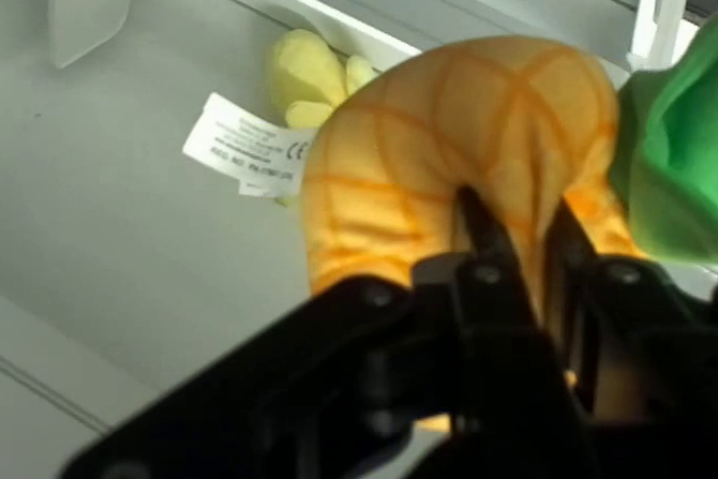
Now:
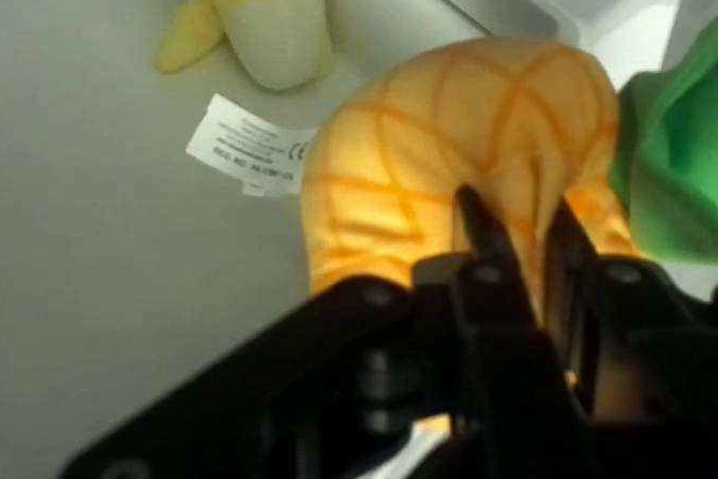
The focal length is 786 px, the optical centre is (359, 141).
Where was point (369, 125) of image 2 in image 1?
moved
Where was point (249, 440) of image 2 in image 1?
on the gripper
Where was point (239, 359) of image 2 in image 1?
on the gripper
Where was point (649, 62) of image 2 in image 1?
hidden
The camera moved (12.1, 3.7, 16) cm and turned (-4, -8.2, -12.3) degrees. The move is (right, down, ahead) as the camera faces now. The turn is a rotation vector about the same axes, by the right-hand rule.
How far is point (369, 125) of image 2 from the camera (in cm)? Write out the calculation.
Same point in image 1: it moved, so can't triangulate
Depth ≈ 18.0 cm
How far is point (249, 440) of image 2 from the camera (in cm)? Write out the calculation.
Same point in image 1: it moves with the camera, so can't triangulate
Depth ≈ 9.2 cm
